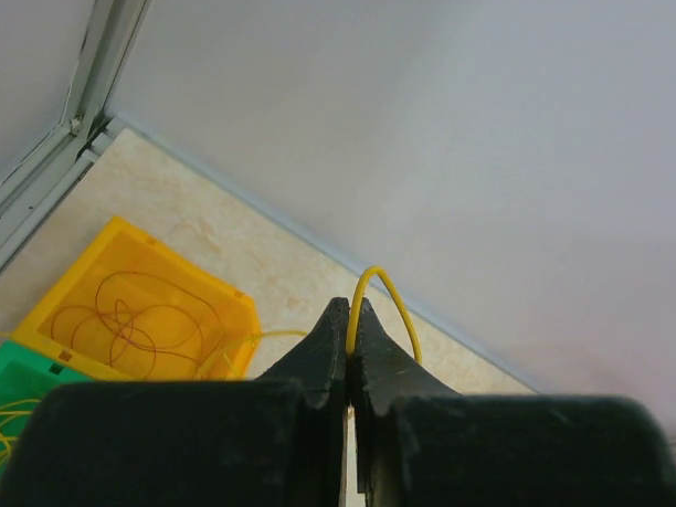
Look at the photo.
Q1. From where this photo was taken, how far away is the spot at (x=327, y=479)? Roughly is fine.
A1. 6 centimeters

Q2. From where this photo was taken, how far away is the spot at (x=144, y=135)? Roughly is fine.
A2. 50 centimeters

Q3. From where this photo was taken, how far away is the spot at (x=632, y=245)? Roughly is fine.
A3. 50 centimeters

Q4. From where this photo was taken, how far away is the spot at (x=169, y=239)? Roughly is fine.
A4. 47 centimeters

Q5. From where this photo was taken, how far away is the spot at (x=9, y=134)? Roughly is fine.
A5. 38 centimeters

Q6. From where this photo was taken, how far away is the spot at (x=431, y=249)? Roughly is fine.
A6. 57 centimeters

